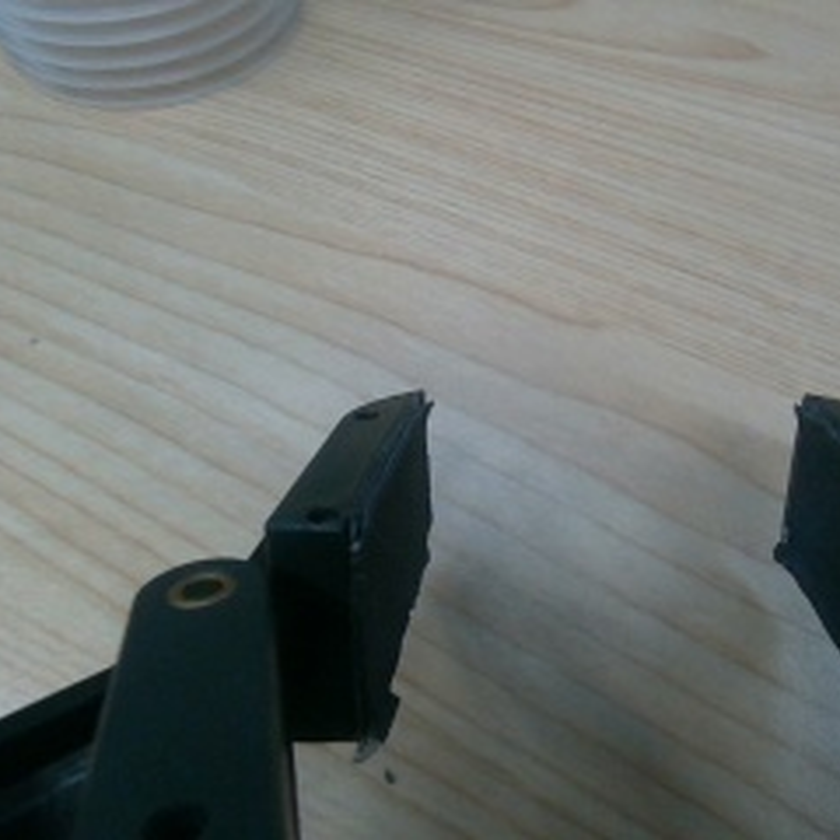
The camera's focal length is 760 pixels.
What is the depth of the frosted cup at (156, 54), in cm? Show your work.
Physical size ≈ 5.6 cm
Edges: (8, 54), (267, 54)
Size in pixels = 267 − 8 = 259 px
Depth = focal length × physical size / size in pixels = 760 × 5.6 / 259 = 16.4 cm
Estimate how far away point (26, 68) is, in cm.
17.1
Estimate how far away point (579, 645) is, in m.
0.110
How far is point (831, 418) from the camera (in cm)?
8.9
